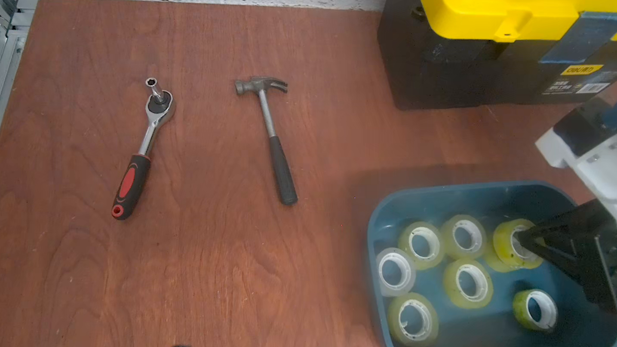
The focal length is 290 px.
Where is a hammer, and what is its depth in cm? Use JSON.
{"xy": [258, 85], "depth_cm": 37.6}
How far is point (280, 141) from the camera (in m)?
0.365
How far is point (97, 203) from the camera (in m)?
0.308
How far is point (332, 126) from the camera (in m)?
0.386
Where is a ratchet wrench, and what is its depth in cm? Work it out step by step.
Pixel: (161, 101)
Opposite edges: (127, 218), (161, 89)
Span in the image = sqrt((161 - 127)**2 + (218 - 89)**2) = 133 px
Real span ~ 14.3 cm
Distance = focal length * real span / span in the image = 290 * 14.3 / 133 = 31.2 cm
